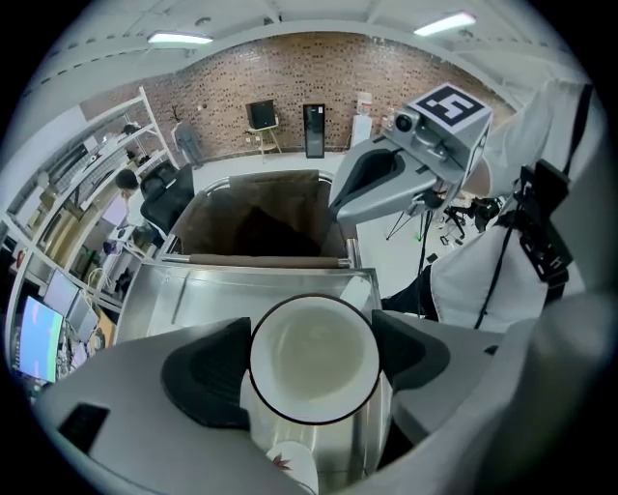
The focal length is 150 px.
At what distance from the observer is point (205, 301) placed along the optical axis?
23.4 centimetres

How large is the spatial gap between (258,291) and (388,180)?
0.832 feet

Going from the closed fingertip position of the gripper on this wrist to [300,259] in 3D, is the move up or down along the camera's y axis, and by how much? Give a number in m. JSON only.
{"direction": "up", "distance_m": 0.029}

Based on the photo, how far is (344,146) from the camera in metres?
2.648

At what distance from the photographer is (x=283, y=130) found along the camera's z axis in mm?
2428

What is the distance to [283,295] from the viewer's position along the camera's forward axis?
24.1cm

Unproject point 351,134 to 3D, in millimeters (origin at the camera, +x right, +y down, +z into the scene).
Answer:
(839, -2165, 2397)

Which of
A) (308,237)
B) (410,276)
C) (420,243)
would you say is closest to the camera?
(308,237)

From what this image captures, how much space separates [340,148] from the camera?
2.684 m

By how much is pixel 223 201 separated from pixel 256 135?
10.149 ft

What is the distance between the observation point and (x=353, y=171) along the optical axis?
0.133 m

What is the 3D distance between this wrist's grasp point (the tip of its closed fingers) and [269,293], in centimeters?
15.9

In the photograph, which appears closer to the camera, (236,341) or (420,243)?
(236,341)

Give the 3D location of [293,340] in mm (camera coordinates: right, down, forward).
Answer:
(-11, 68, 90)

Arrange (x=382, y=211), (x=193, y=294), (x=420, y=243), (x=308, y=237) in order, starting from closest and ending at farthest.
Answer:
(x=382, y=211) < (x=193, y=294) < (x=308, y=237) < (x=420, y=243)

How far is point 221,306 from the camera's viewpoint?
230mm

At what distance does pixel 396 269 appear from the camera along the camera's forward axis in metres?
1.336

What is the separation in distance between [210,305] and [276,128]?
3.288 meters

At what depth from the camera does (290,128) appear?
240.3cm

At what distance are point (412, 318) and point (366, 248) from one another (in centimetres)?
149.7

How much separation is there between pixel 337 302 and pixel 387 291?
1.404 m

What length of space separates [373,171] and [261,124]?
2.973m

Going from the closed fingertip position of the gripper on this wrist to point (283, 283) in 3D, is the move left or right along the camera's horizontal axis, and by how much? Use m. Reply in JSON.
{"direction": "left", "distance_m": 0.049}

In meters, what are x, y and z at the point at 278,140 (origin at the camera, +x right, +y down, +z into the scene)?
(-0.639, -2.150, 2.588)

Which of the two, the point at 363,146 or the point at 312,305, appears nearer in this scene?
the point at 312,305

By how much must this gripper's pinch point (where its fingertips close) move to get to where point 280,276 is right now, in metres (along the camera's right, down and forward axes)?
(-0.048, -0.010, 0.084)

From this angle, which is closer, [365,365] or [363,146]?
[365,365]
